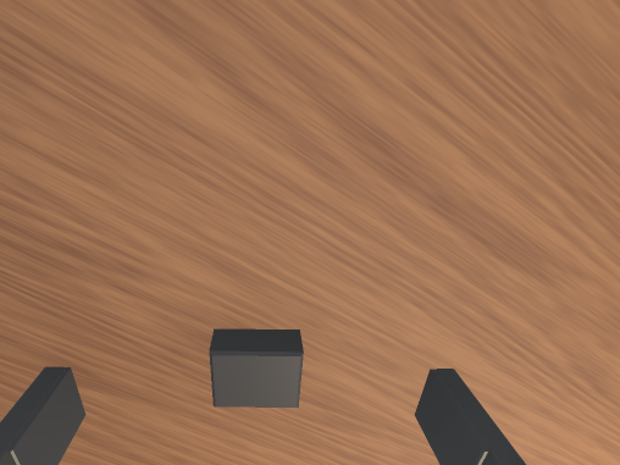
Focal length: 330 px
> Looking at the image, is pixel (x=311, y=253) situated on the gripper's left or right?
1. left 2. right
2
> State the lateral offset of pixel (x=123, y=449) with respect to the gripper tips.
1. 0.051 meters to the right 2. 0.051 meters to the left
2
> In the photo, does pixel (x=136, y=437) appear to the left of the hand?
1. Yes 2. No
1
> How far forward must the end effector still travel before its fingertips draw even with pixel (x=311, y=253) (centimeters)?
1.0 centimeters
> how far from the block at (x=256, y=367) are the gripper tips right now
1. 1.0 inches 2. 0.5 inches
2
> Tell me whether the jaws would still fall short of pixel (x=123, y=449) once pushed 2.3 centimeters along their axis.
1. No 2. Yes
1
